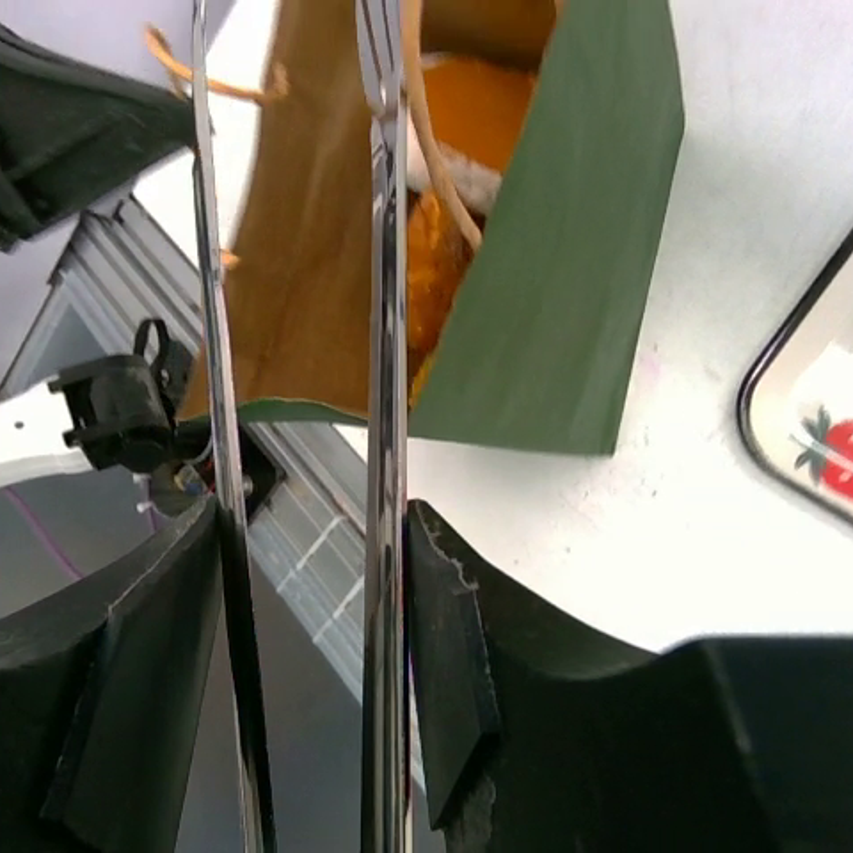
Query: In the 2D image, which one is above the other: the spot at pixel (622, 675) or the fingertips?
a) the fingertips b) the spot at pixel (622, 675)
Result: a
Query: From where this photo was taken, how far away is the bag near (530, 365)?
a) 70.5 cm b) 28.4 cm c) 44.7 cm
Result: b
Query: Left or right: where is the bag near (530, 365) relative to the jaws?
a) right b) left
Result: a
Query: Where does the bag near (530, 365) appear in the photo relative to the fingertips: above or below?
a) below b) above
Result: b
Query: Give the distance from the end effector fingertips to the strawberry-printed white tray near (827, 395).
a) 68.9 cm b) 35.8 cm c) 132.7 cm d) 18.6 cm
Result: b
